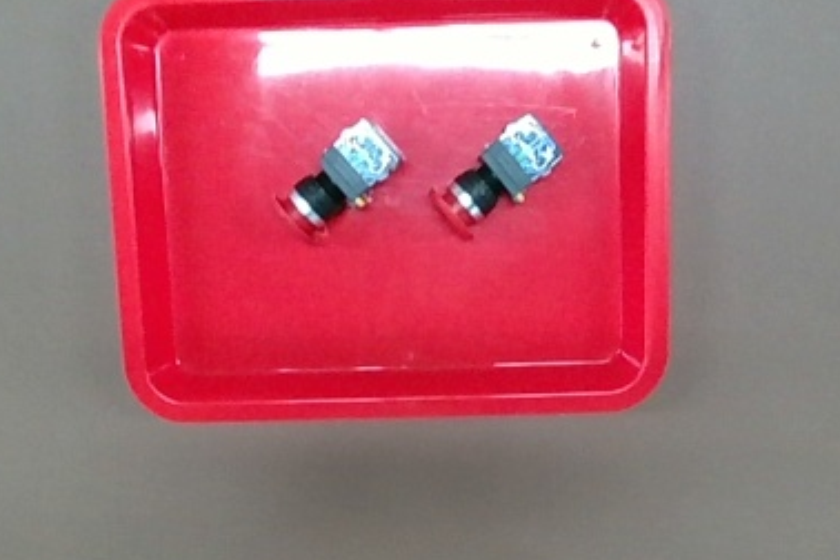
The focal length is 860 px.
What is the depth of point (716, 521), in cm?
56.7
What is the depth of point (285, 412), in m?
0.531
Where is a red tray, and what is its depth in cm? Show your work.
Pixel: (236, 78)
Opposite edges: (115, 201), (668, 187)
Apparent span = sqrt((668 - 115)^2 + (201 - 187)^2) = 553 px
Actual span ≈ 32.9 cm
Distance from the camera = focal length * actual span / apparent span = 860 * 32.9 / 553 = 51.2 cm
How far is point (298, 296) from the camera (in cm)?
54.7
